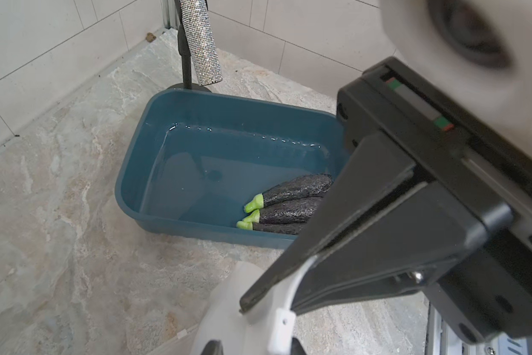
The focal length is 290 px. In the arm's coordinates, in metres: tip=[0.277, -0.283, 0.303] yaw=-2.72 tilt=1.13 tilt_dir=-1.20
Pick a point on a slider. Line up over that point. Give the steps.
Slider: pixel (280, 322)
Going straight down, the gripper lands at: (255, 347)
Offset right in the image ~ 0.007 m
Offset up in the image ~ 0.005 m
Image right, in the arm's axes = (cos(yaw), sin(yaw)) = (cos(-2.72), sin(-2.72)) = (-0.912, -0.409)
Image up, in the arm's axes = (-sin(yaw), cos(yaw)) = (0.409, -0.912)
Move = offset right * image right + offset up * image up = 0.007 * (-0.912, -0.409) + 0.005 * (0.409, -0.912) = (-0.004, -0.007) m
Target = tip + move = (0.277, -0.283) + (-0.004, -0.007) = (0.273, -0.290) m
Distance to move = sqrt((-0.004)**2 + (-0.007)**2) = 0.008 m
Lined up already (within 0.02 m)? 0.008 < 0.02, so yes
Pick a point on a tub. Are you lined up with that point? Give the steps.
Tub: pixel (142, 165)
Going straight down, the gripper lands at: (255, 347)
Offset right in the image ~ -0.148 m
Offset up in the image ~ 0.277 m
Image right, in the arm's axes = (cos(yaw), sin(yaw)) = (cos(-2.72), sin(-2.72)) = (-0.912, -0.409)
Image up, in the arm's axes = (-sin(yaw), cos(yaw)) = (0.409, -0.912)
Move = offset right * image right + offset up * image up = -0.148 * (-0.912, -0.409) + 0.277 * (0.409, -0.912) = (0.248, -0.192) m
Target = tip + move = (0.277, -0.283) + (0.248, -0.192) = (0.525, -0.475) m
Distance to move = sqrt(0.248**2 + (-0.192)**2) = 0.314 m
Lined up (within 0.02 m)? 0.314 >= 0.02, so no
